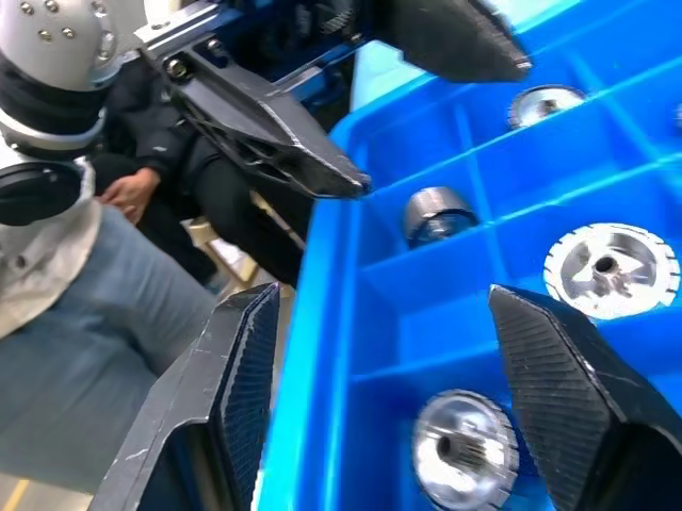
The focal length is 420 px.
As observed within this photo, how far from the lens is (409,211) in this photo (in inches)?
7.10

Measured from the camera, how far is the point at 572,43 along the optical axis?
7.51 inches

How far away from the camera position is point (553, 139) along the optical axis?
17.3cm

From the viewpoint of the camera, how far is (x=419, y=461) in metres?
0.124

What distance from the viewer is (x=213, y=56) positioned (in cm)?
12.3

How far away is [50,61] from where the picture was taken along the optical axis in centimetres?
19.6

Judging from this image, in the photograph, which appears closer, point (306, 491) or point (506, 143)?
point (306, 491)

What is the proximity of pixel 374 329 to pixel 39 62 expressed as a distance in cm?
19.9

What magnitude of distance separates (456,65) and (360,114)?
0.102m

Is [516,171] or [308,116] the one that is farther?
[516,171]

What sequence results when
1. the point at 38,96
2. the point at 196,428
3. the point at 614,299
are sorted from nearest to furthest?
the point at 196,428
the point at 614,299
the point at 38,96

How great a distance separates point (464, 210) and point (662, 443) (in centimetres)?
12.6

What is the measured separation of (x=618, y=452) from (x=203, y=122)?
123 millimetres

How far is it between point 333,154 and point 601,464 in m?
0.078

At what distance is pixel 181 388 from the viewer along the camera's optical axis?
65mm

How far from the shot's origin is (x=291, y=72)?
14.1 centimetres

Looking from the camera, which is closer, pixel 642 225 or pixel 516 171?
pixel 642 225

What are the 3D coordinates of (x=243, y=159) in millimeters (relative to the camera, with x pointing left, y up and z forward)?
(26, 28, 120)

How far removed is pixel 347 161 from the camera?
0.099 metres

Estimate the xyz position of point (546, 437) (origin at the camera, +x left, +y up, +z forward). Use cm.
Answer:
(-3.9, -3.3, 7.7)

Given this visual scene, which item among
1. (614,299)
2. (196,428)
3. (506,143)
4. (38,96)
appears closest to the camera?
(196,428)

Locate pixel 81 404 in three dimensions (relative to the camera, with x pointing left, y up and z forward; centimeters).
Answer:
(34.6, -20.1, 56.7)

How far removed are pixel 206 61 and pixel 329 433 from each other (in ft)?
0.379
